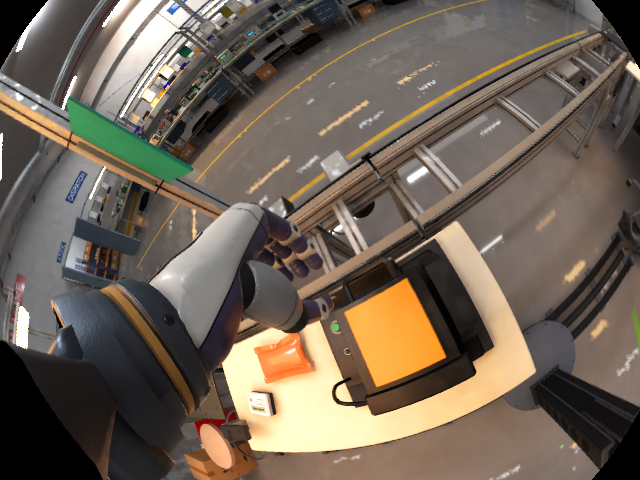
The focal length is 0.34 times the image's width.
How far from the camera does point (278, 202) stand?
0.971 m

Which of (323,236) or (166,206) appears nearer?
(323,236)

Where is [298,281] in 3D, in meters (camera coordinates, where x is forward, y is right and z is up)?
(1.639, -0.164, -0.316)

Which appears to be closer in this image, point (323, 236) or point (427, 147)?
point (427, 147)

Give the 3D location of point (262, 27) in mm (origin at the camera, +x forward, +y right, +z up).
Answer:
(2973, -1229, 4543)

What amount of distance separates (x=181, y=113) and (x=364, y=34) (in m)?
3.523

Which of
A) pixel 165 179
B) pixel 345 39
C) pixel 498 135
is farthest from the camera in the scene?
pixel 345 39

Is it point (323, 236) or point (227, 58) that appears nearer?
point (323, 236)

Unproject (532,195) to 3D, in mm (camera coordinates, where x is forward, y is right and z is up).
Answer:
(916, 1377, 288)

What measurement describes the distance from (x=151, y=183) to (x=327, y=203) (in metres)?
0.499

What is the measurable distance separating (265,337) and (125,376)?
0.627m

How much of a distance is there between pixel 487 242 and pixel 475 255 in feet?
3.079

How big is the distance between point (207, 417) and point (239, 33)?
17.279 feet

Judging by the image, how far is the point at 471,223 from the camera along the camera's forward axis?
112.0 centimetres

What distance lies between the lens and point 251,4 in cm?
368.4

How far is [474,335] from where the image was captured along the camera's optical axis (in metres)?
0.266

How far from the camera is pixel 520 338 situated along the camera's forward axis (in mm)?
276

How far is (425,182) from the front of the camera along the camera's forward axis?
135.0cm

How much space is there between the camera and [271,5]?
2115 mm

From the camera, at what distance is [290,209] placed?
0.963m

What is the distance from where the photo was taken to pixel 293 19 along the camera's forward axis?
452.9 centimetres

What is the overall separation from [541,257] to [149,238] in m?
6.412

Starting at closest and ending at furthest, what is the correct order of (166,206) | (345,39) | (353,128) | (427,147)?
(427,147) → (353,128) → (345,39) → (166,206)
